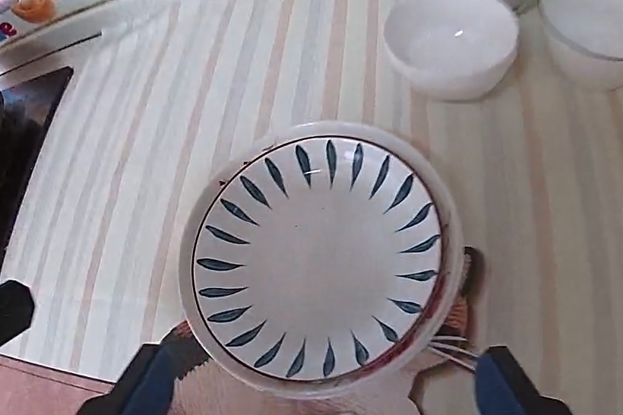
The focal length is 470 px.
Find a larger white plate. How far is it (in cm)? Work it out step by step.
Pixel: (327, 129)
Edges: (183, 303), (454, 210)
Apparent size = sqrt((454 - 183)^2 + (303 - 210)^2) = 287 px
Actual size: about 20.5 cm
Depth = focal length * actual size / apparent size = 470 * 20.5 / 287 = 33.6 cm
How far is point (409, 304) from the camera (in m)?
0.302
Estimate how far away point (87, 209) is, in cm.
46.1
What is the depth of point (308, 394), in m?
0.291
